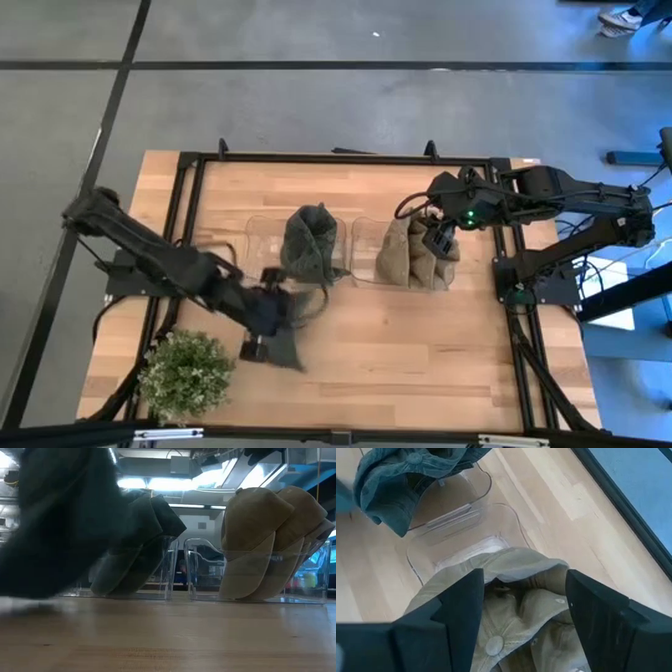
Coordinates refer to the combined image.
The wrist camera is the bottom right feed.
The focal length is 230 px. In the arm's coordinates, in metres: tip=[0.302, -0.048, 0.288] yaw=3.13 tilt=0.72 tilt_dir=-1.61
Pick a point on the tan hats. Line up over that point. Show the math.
Tan hats: pixel (511, 630)
Where the gripper would land: (514, 607)
Offset right in the image ≈ -0.003 m
Offset up in the image ≈ -0.020 m
Image right, in the arm's axes = (cos(yaw), sin(yaw)) = (cos(3.13), sin(3.13)) = (-1.000, 0.012)
Image up, in the arm's axes = (-sin(yaw), cos(yaw)) = (-0.012, -1.000)
Move = offset right * image right + offset up * image up = -0.003 * (-1.000, 0.012) + (-0.020) * (-0.012, -1.000) = (0.003, 0.020) m
Goal = tip + move = (0.302, -0.048) + (0.003, 0.020) = (0.305, -0.028) m
Distance to move = sqrt(0.003^2 + 0.020^2) = 0.02022 m
Already lined up (within 0.02 m)? 0.02022 >= 0.02, so no
